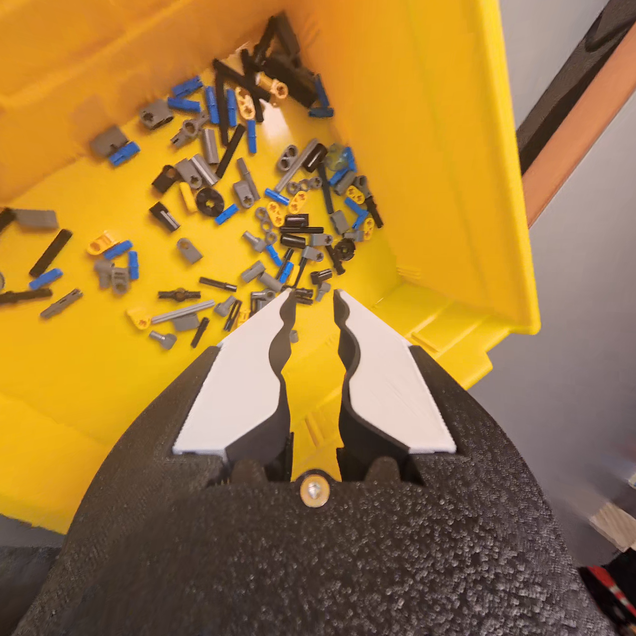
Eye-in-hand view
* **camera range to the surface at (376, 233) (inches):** 8.0
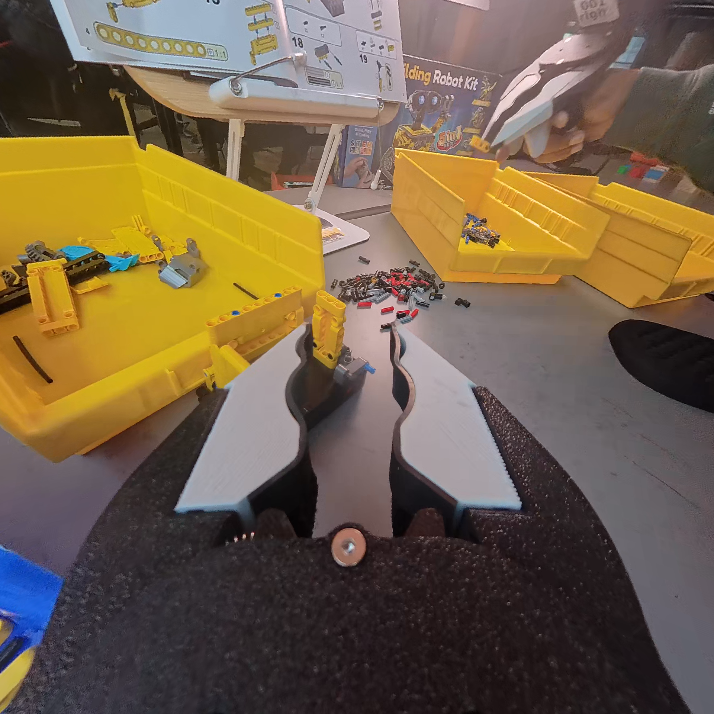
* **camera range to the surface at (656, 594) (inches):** 6.7
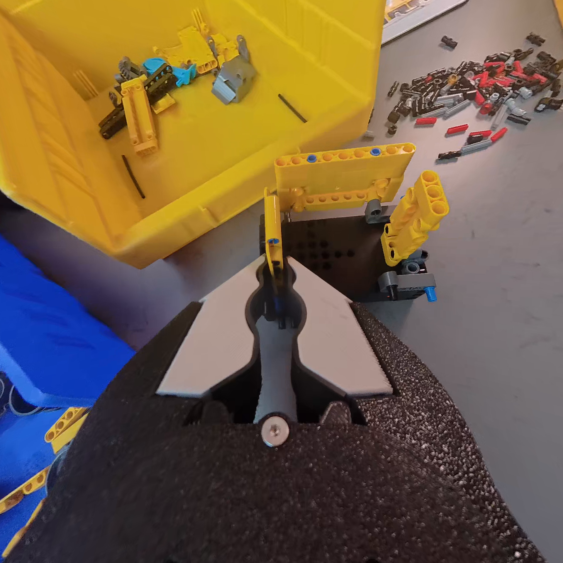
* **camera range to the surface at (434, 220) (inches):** 3.9
